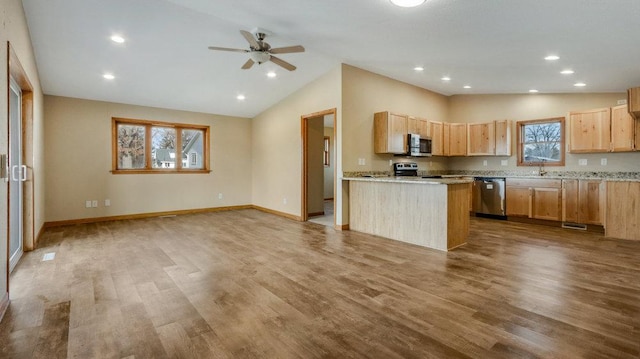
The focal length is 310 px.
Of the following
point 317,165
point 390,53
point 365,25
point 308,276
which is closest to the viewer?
point 308,276

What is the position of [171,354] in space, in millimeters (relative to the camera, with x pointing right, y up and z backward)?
(-842, -992, -1731)

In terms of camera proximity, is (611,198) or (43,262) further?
(611,198)

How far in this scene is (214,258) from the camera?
3582 mm

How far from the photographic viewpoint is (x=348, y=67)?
17.0 feet

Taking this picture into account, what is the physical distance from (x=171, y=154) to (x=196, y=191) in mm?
998

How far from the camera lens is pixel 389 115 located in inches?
213

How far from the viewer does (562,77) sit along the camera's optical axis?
15.8 ft

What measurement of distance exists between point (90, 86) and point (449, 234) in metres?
6.27

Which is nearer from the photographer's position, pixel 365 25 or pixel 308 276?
pixel 308 276

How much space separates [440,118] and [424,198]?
3.63 m

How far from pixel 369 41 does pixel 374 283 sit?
3.05 m

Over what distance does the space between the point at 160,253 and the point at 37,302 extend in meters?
1.41

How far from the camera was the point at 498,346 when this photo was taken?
180 cm

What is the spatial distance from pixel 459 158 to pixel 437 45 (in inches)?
158

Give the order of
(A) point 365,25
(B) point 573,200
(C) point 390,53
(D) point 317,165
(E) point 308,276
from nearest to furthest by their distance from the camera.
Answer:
(E) point 308,276 < (A) point 365,25 < (C) point 390,53 < (B) point 573,200 < (D) point 317,165

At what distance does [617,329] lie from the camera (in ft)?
6.52

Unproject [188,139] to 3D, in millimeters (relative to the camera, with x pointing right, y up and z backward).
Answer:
(-3092, 941, -7184)

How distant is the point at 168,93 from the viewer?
19.4 feet

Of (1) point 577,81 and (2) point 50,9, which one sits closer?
(2) point 50,9

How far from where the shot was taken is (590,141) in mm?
5281

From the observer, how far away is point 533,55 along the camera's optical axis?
3.95 meters

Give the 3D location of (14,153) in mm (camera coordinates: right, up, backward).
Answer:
(-3488, 297, -3488)
